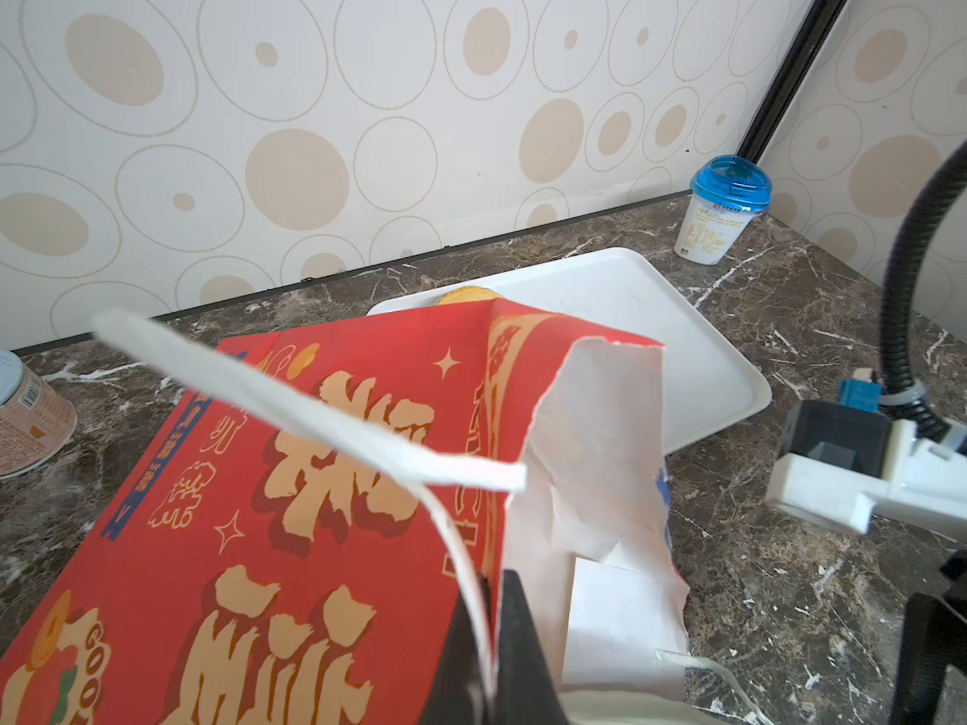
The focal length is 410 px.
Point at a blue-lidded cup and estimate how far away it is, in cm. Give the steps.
Pixel: (730, 185)
Opposite edges: (690, 185), (741, 231)
Apparent span = sqrt((741 - 690)^2 + (231 - 185)^2) = 69 px
Real span: about 8.8 cm
Depth = focal length * real span / apparent span = 410 * 8.8 / 69 = 52.3 cm
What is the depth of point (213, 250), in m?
0.450
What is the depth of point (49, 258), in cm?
38.6
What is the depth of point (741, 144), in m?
0.746
